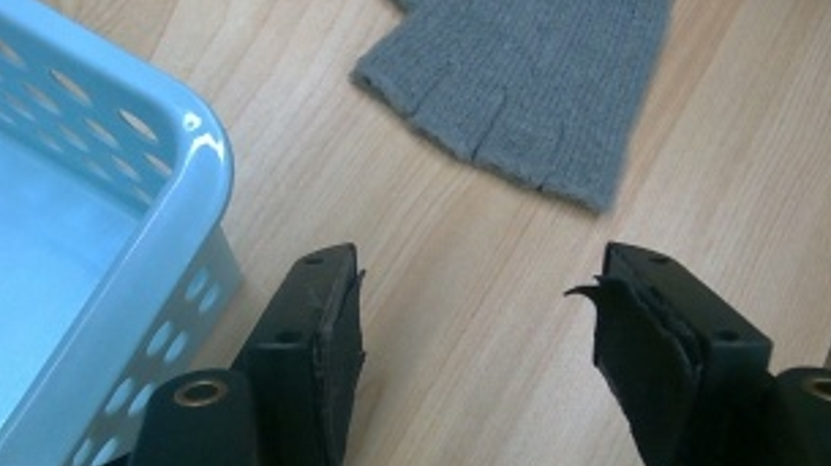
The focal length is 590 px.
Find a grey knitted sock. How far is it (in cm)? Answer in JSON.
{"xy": [510, 66], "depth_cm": 20.5}
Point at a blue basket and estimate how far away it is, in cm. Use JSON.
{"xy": [53, 276], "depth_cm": 16.8}
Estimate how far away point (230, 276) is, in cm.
16.3
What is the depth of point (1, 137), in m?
0.173
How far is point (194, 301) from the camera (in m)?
0.142
